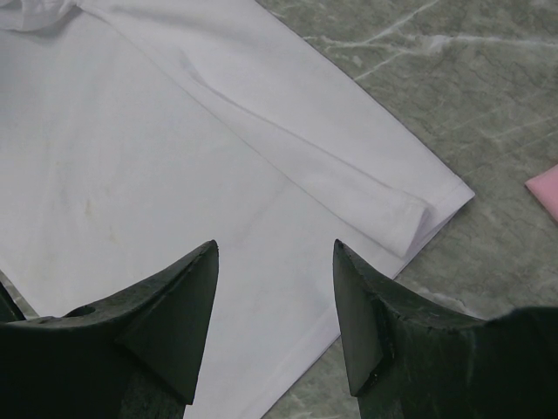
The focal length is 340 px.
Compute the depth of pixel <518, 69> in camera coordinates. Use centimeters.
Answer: 22.8 cm
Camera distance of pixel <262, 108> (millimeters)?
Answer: 271 mm
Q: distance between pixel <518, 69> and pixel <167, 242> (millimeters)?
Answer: 293 mm
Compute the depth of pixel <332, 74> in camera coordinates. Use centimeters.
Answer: 25.7 cm
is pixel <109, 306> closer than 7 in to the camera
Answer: yes
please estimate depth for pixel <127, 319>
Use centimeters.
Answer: 6.8 cm
